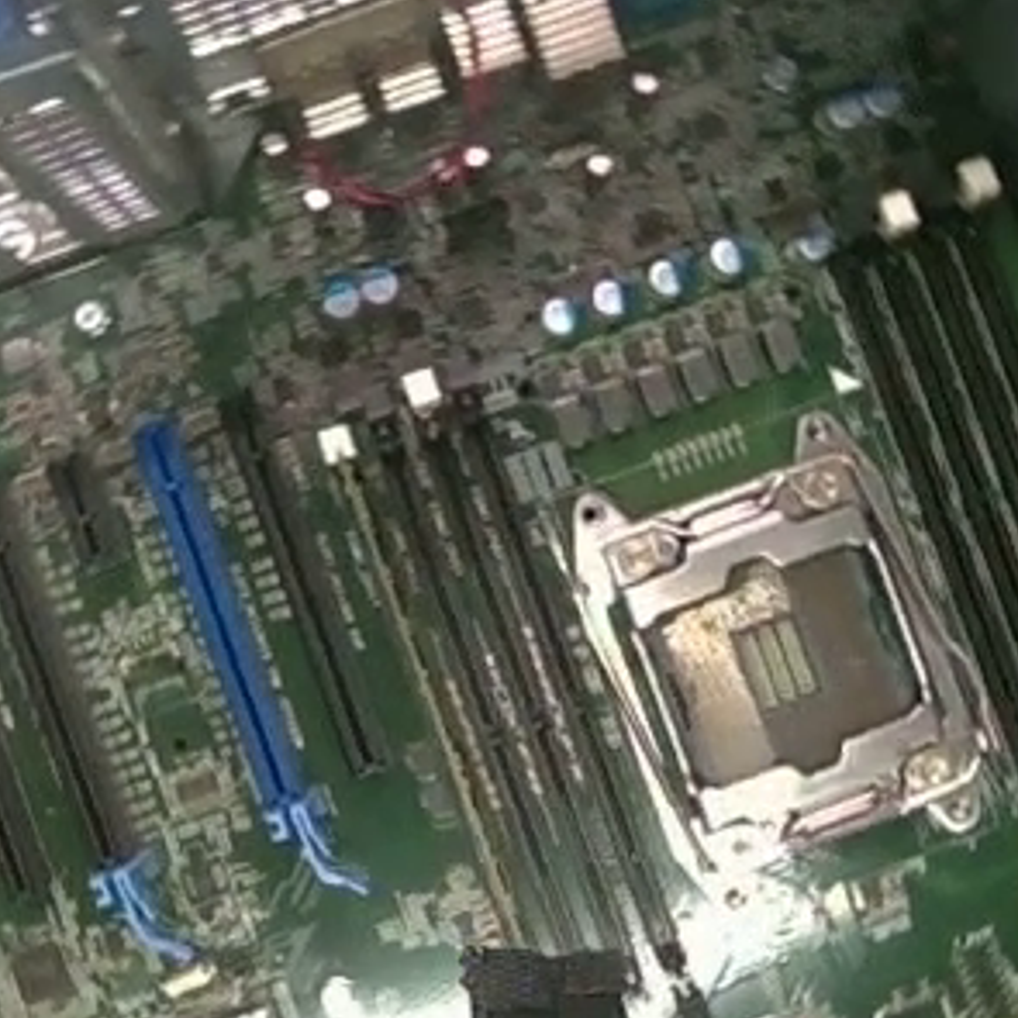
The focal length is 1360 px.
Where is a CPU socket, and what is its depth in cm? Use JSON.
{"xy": [764, 615], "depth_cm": 31.4}
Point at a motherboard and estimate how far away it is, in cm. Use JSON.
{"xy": [588, 546], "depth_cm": 31.5}
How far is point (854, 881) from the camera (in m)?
0.315
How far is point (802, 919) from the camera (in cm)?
31.4
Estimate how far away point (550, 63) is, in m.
0.290
